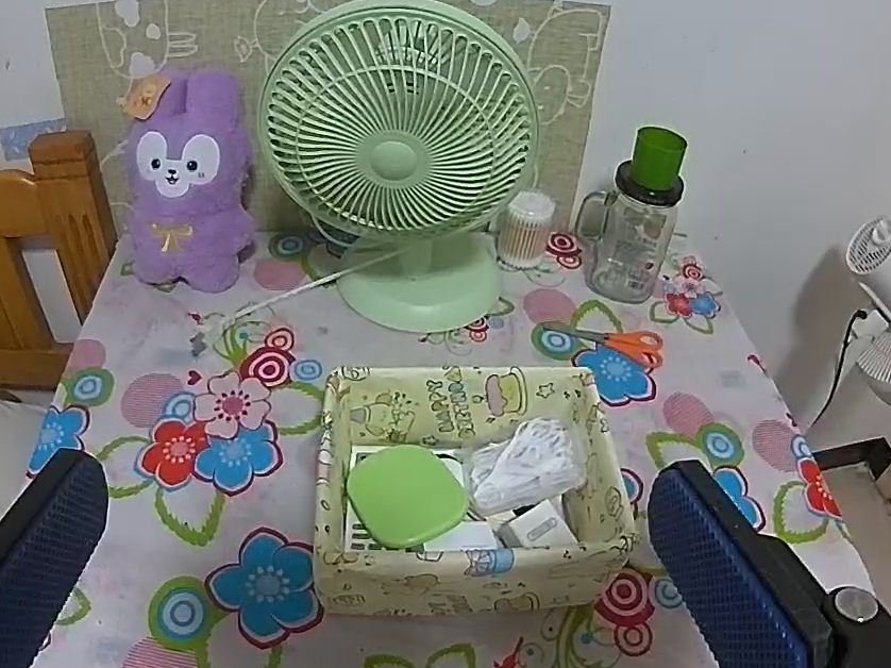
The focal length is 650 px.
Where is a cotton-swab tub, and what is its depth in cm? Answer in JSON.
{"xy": [526, 230], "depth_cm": 68.9}
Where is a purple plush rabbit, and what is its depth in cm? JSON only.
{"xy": [186, 190], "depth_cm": 62.1}
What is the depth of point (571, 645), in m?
0.39
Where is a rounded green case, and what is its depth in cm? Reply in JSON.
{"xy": [406, 499], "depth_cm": 43.5}
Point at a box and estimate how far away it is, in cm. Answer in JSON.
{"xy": [473, 573], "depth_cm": 34.8}
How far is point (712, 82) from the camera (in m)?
0.67
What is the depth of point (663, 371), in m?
0.59
